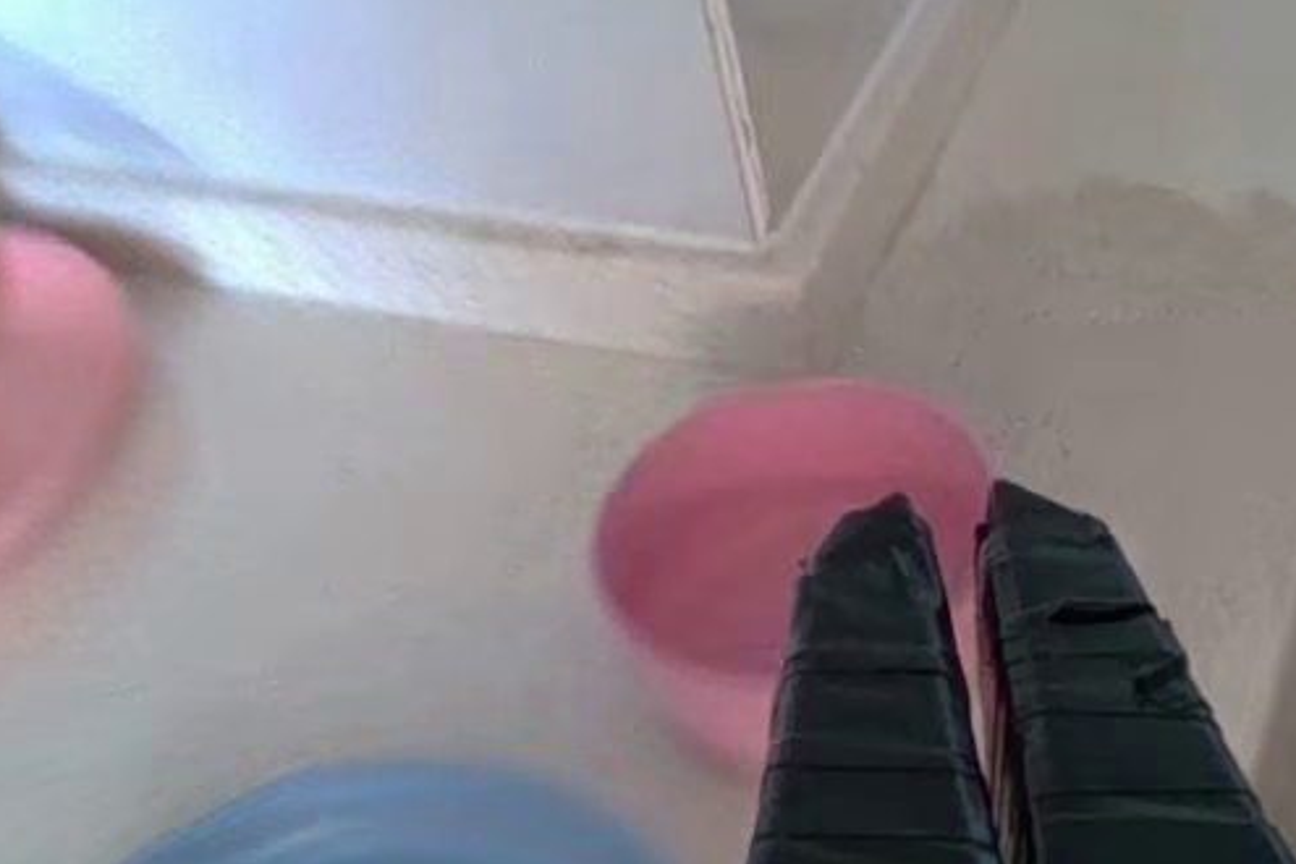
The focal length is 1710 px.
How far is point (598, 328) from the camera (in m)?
0.604
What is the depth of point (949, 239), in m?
0.625
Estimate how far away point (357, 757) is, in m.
0.511
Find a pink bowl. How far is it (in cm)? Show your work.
Location: (781, 456)
Opposite edges: (638, 648), (958, 421)
Apparent span = √((958 - 638)² + (648 - 421)²) = 392 px
True span ≈ 10.9 cm
Depth = focal length × true span / apparent span = 1710 × 10.9 / 392 = 47.5 cm
